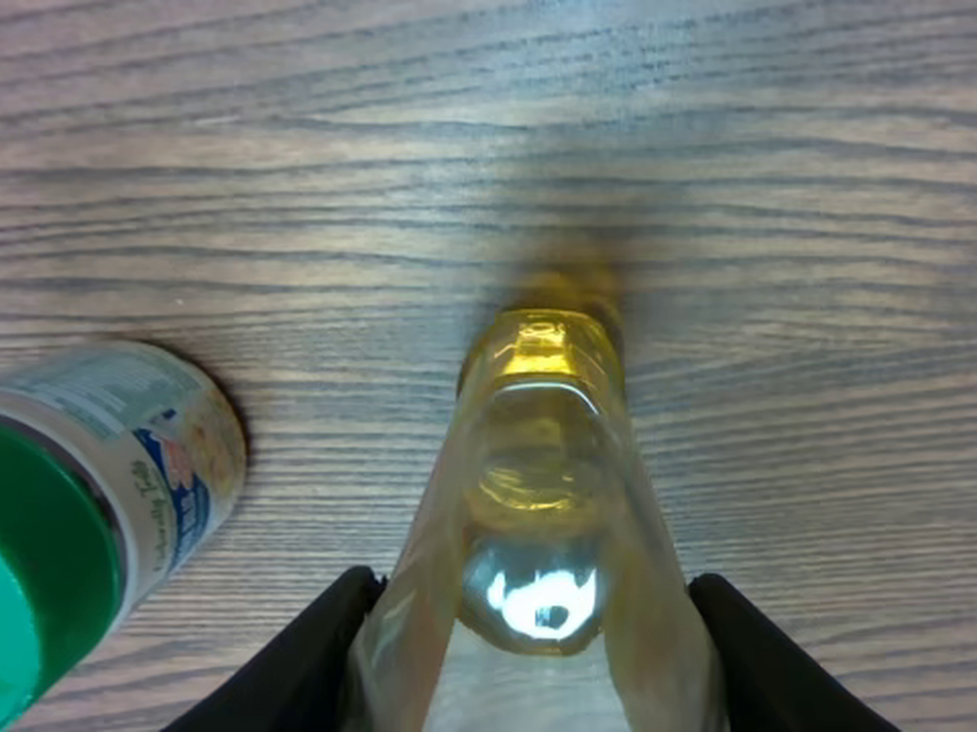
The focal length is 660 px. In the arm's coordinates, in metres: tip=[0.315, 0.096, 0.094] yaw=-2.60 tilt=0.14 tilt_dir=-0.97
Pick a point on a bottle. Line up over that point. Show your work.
Bottle: pixel (78, 458)
Spot straight below the gripper: (552, 605)
Error right in the picture: about -0.102 m
Error up in the picture: about 0.002 m
Picture right, in the arm's axes = (cos(yaw), sin(yaw)) = (cos(-2.60), sin(-2.60)) = (-0.857, -0.516)
Picture up, in the arm's axes = (-sin(yaw), cos(yaw)) = (0.516, -0.857)
Move = error right * picture right + error up * picture up = -0.102 * (-0.857, -0.516) + 0.002 * (0.516, -0.857) = (0.088, 0.051) m
Goal = tip + move = (0.315, 0.096) + (0.088, 0.051) = (0.403, 0.147) m
Length of the move = sqrt(0.088^2 + 0.051^2) = 0.102 m
Lined up already (within 0.02 m)? 0.102 >= 0.02, so no
